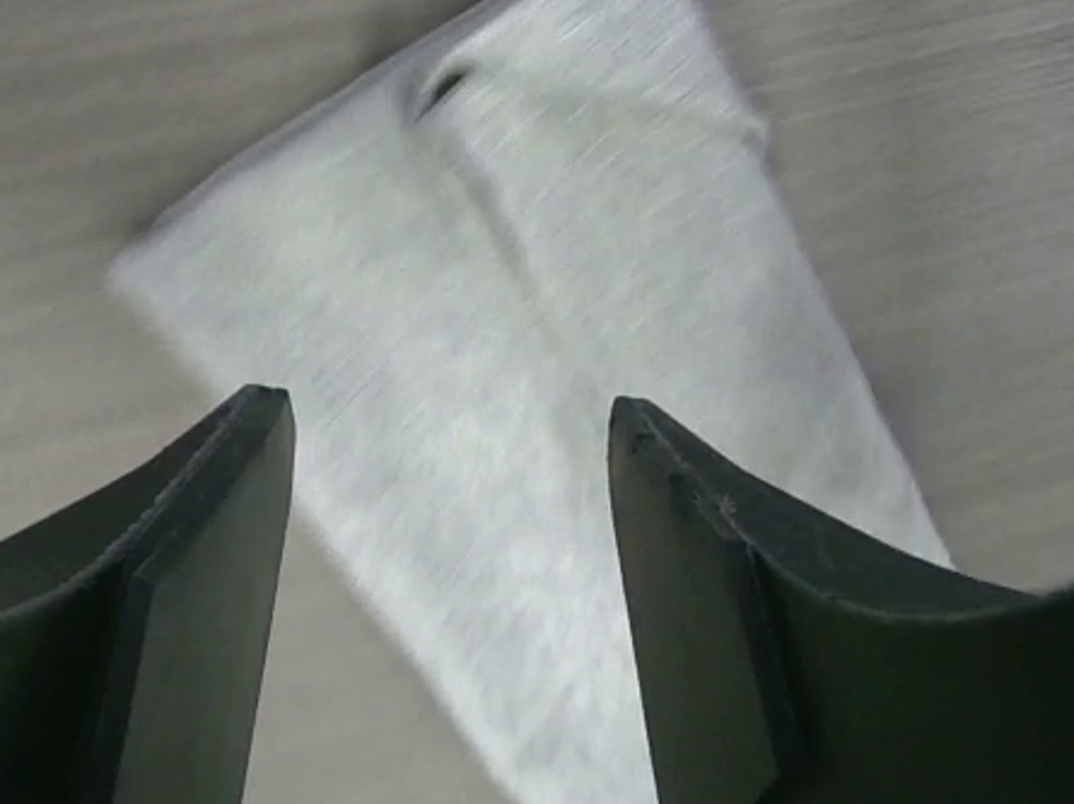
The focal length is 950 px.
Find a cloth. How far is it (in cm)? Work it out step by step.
Location: (527, 228)
Edge pixels: (347, 573), (792, 232)
Apparent size = √((792 − 347)² + (573 − 232)²) = 561 px
Physical size ≈ 16.8 cm
Depth = focal length × physical size ÷ apparent size = 950 × 16.8 ÷ 561 = 28.4 cm
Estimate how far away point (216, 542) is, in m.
0.104
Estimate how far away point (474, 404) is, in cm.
27.6
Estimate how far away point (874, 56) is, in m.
0.277
